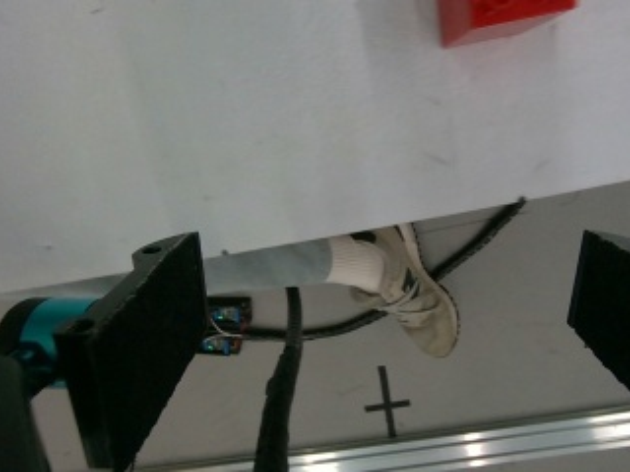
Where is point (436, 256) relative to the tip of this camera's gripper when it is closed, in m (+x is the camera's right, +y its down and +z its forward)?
(0.059, 0.006, 0.149)

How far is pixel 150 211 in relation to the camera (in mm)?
184

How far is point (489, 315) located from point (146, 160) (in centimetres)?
22.3

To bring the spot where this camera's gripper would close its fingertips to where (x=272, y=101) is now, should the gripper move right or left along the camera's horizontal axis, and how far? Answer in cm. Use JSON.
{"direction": "left", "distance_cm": 3.2}

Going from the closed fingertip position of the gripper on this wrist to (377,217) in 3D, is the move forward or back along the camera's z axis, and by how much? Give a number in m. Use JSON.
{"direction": "forward", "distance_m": 0.066}

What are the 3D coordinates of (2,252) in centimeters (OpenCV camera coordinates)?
(-13.6, 0.7, 19.4)

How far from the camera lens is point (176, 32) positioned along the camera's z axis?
0.542 feet

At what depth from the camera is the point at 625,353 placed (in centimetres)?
7.8

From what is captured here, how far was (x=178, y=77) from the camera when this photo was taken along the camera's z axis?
0.169 metres

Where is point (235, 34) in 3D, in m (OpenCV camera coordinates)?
(-0.030, -0.077, 0.164)

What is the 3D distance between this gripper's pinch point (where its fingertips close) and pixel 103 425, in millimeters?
69

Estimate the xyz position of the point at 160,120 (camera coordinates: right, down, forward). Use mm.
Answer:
(-61, -46, 174)

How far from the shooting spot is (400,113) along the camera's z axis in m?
0.167

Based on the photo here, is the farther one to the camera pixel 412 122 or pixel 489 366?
pixel 489 366

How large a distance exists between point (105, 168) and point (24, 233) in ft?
0.158

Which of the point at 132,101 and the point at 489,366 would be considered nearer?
the point at 132,101

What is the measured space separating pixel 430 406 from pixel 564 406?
9.6cm

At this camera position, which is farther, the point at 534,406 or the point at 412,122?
the point at 534,406

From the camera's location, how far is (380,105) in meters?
0.166

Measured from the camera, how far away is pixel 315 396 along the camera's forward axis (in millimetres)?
301

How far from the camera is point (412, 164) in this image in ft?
0.562

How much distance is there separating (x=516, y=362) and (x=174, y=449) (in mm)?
258

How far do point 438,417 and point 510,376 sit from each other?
59 mm

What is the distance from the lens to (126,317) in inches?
2.83

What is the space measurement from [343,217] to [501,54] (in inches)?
3.46
